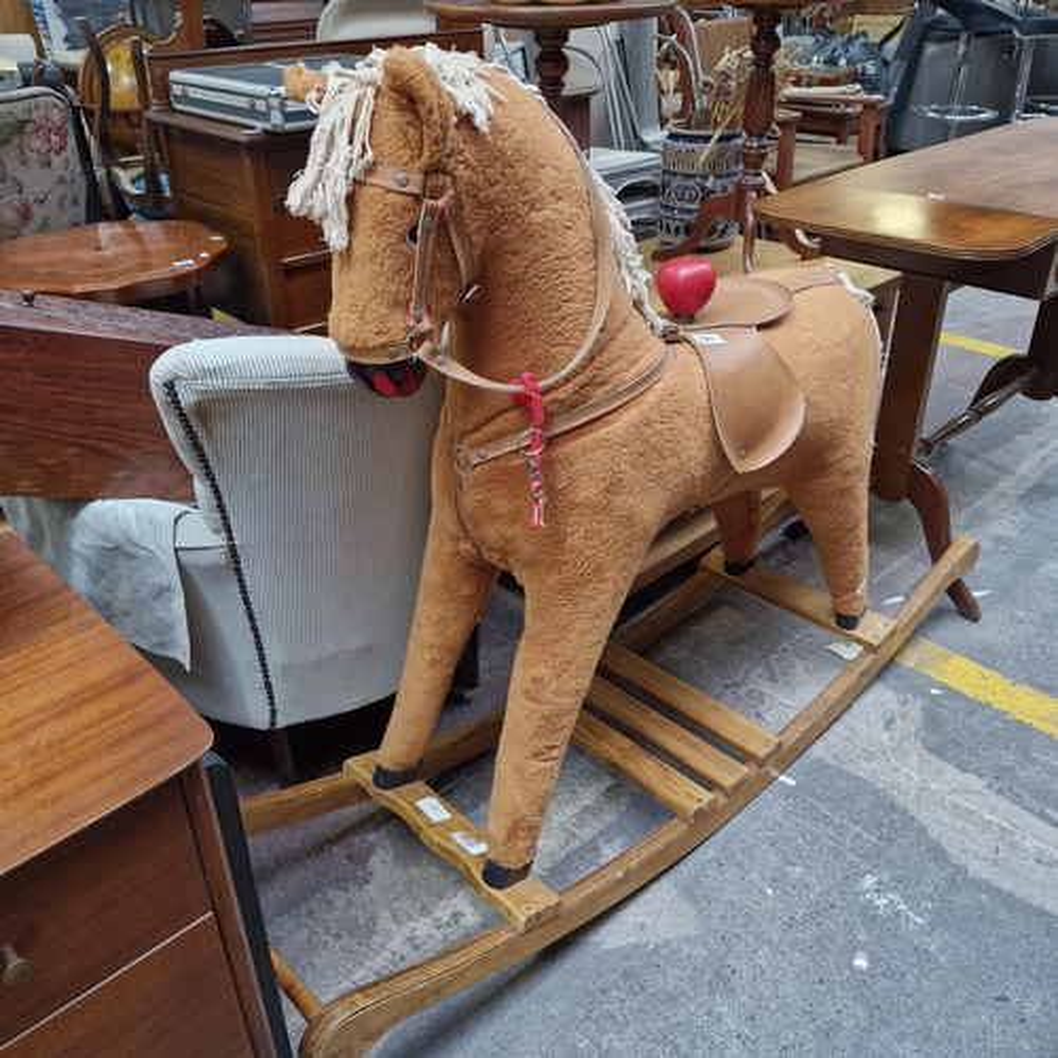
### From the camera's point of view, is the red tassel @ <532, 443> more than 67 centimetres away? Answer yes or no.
Yes.

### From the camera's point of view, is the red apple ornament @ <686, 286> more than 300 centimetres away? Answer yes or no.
No.

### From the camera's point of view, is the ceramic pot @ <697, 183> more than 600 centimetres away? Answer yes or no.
No.

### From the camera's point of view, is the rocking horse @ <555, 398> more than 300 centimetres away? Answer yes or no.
No.

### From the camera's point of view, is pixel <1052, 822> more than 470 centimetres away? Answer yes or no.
No.

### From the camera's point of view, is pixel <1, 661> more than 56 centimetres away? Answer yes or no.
Yes.

